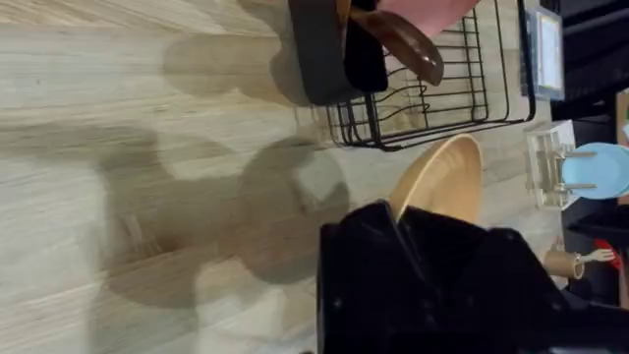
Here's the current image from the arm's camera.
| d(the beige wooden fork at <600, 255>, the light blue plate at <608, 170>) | 212 mm |
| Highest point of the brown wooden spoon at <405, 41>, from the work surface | 233 mm |
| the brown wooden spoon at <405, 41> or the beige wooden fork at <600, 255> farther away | the beige wooden fork |
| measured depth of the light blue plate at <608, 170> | 714 mm |
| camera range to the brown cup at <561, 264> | 823 mm |
